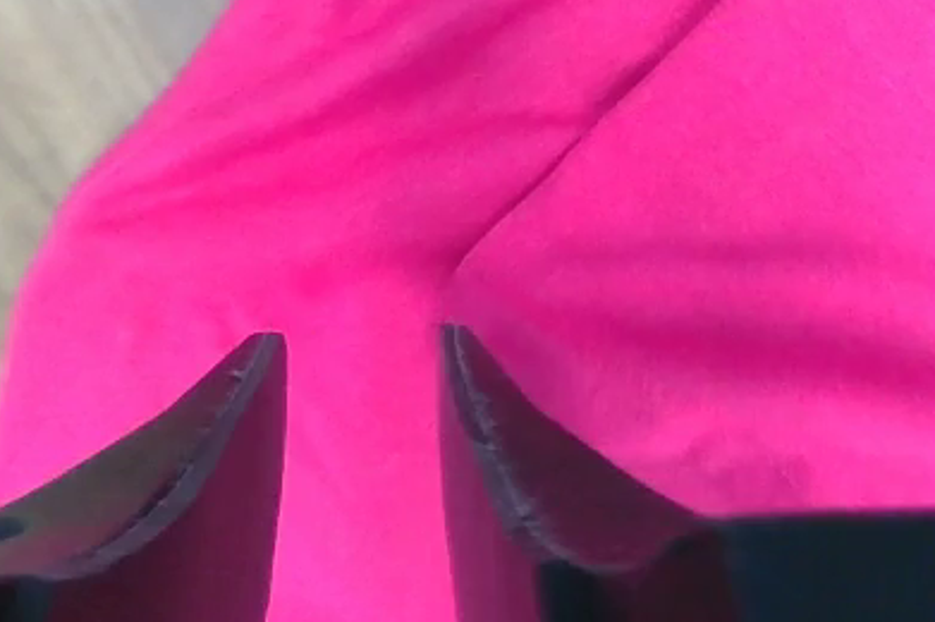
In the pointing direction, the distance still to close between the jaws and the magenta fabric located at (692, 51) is 5 centimetres.
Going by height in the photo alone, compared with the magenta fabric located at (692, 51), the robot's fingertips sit lower.
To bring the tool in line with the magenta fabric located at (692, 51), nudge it right.
